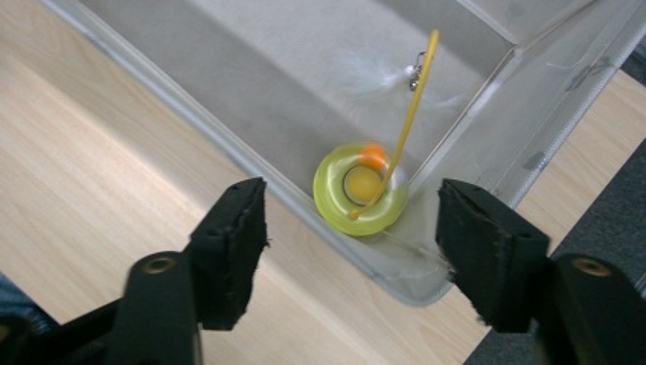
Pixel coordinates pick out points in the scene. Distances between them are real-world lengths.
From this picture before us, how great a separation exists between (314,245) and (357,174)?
0.099 meters

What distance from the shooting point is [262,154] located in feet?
1.178

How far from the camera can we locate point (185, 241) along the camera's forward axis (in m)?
0.364

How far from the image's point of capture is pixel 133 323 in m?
0.054

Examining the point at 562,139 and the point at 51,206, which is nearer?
the point at 562,139

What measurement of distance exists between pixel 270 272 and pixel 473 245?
30.0 cm

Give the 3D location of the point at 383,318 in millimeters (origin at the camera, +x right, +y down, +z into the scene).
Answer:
(65, 144, 350)

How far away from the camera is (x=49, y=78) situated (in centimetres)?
38.0

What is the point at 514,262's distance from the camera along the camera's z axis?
0.071m

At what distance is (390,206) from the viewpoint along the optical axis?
0.306 m

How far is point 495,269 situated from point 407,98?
1.009 ft

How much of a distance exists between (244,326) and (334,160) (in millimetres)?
206

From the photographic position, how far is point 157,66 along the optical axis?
0.368 metres

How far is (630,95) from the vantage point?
0.350 metres

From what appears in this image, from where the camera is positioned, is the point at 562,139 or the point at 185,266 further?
the point at 562,139

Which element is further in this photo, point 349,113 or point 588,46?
point 349,113

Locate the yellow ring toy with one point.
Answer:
(360,189)

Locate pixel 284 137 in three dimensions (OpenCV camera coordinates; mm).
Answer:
(-41, -50, 359)
